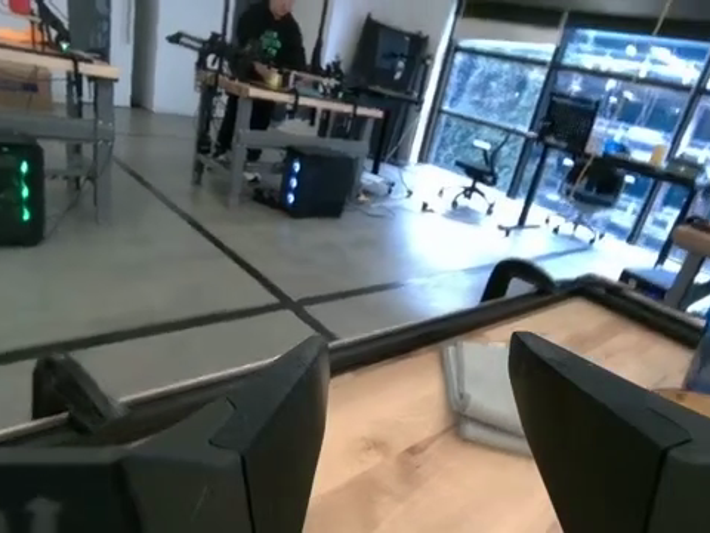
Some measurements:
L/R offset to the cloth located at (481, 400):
Right 3.1 inches
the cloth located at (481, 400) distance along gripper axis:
9.6 inches
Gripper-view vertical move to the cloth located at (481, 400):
Down
